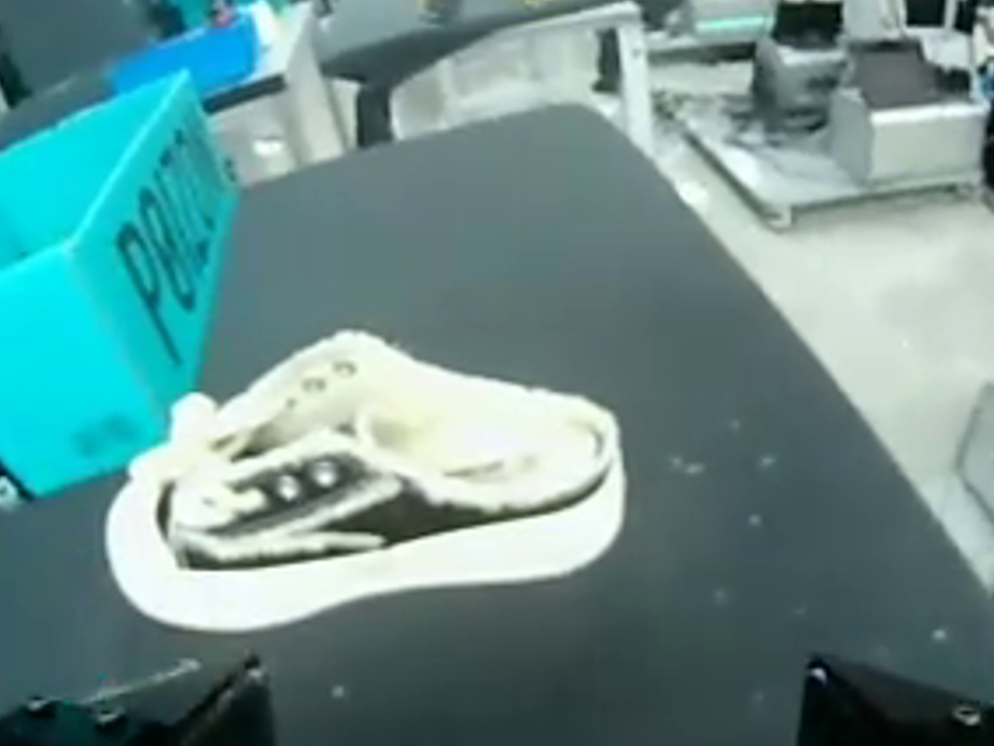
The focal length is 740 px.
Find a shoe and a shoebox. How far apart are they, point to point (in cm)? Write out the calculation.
Shoe: pixel (365, 471), depth ≈ 27.9 cm
Shoebox: pixel (15, 348), depth ≈ 35.7 cm
Difference in the image plane ≈ 24.7 cm
Depth difference = 35.7 - 27.9 = 7.8 cm
Distance = sqrt(difference in the image plane^2 + depth difference^2) = sqrt(24.7^2 + 7.8^2) = 25.9 cm
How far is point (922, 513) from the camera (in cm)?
32.2
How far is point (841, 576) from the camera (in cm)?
30.7
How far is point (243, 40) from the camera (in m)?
1.275
